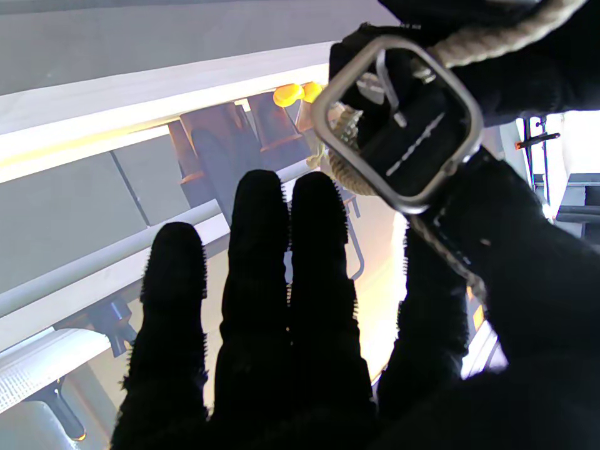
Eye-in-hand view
[request] Please verify whether the lens is less than 20 centimeters from the spot at pixel column 295, row 35. (Y/N)
[reply] N.
[request] Is the distance from the camera to the spot at pixel column 125, row 350 greater than the distance to the spot at pixel column 241, row 57? (Y/N)
[reply] N.
[request] Compare the depth of the spot at pixel column 104, row 284 and the spot at pixel column 549, row 240; which is closer to the camera?
[reply] spot at pixel column 549, row 240
[request] Find the distance between the spot at pixel column 11, row 95 and the camera. In cm, please. Roughly is fine. Just the number.
[reply] 31
[request] What's the depth of the spot at pixel column 12, row 149 in this frame, in cm? Roughly is fine. Just the number.
[reply] 30
